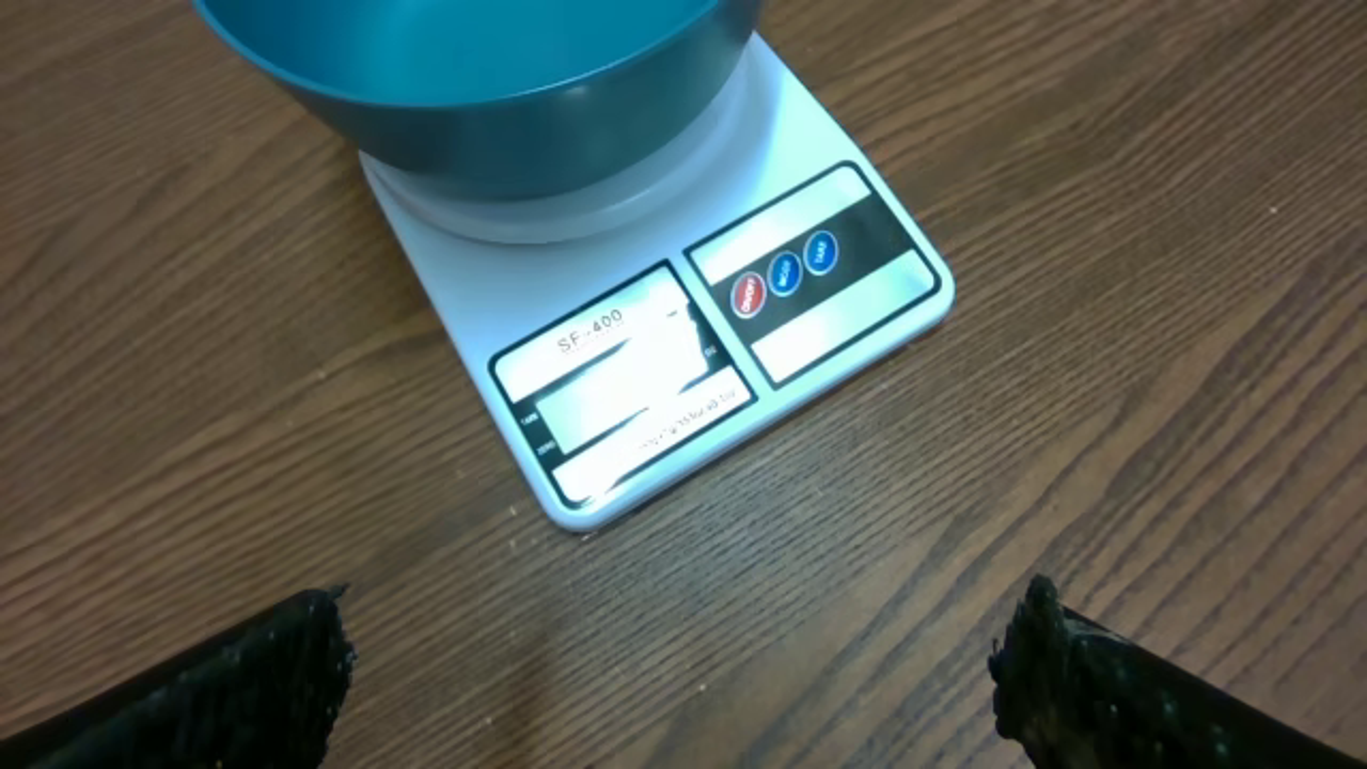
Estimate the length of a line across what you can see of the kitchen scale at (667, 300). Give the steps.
Actual size ~ 15.0 cm
Edge pixels: (459, 353), (847, 137)
Size in pixels = sqrt((847 - 459)**2 + (353 - 137)**2) = 444 px
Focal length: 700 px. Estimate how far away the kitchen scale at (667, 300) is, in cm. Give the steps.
Depth = focal length * actual size / size in pixels = 700 * 15.0 / 444 = 23.6 cm
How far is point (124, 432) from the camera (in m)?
0.241
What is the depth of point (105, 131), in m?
0.291
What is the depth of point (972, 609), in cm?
20.5
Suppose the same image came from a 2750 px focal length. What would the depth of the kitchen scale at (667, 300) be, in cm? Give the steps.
Depth = focal length * actual size / size in pixels = 2750 * 15.0 / 444 = 92.9 cm
